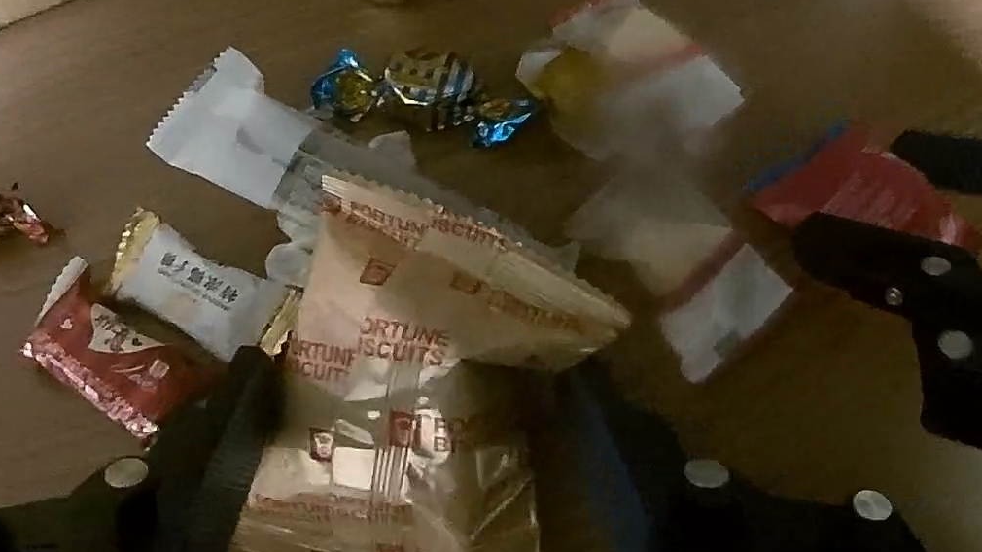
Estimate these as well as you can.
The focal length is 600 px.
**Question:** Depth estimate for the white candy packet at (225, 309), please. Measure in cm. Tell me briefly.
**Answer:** Close to 13.5 cm.

